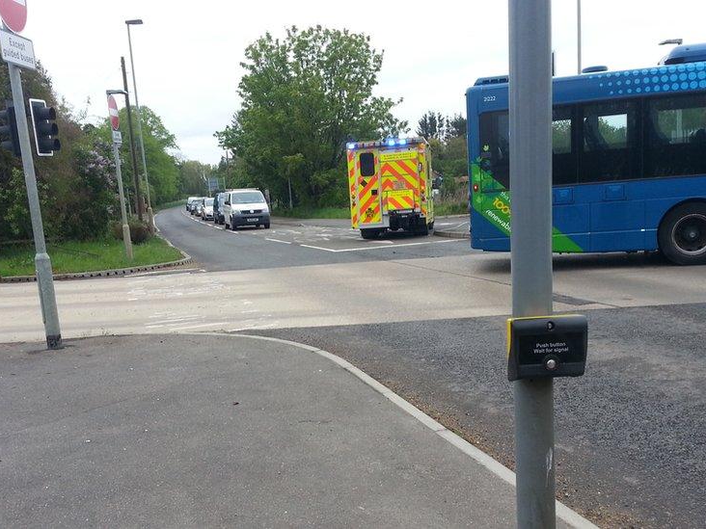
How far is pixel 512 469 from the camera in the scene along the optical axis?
13.0 ft

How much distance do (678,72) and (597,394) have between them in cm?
836

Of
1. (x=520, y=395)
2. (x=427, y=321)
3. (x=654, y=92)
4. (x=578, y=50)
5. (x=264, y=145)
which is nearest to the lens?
(x=520, y=395)

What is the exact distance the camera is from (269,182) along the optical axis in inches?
2241

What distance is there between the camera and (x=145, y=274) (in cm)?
1686

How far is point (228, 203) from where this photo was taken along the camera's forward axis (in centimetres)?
3657

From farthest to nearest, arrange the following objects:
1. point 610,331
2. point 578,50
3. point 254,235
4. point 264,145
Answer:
point 264,145 > point 254,235 > point 578,50 > point 610,331

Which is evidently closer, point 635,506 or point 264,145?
point 635,506

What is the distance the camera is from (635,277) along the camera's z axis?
10957 millimetres

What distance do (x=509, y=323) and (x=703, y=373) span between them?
4122 mm

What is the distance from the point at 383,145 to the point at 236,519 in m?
18.4

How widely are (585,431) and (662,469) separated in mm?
683

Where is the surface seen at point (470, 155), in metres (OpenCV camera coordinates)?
(2.24, -2.08, 12.26)

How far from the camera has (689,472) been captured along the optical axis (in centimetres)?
380

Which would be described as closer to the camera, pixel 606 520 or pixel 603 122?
pixel 606 520

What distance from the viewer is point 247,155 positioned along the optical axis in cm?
5609

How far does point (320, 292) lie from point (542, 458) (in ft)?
30.9

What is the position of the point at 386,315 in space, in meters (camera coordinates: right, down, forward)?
(0.48, 0.74, 9.25)

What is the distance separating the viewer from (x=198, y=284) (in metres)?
14.0

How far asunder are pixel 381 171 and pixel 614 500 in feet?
59.6

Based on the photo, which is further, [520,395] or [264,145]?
[264,145]

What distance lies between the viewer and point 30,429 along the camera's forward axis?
16.6ft

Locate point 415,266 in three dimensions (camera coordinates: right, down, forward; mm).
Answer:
(1409, 43, 14527)
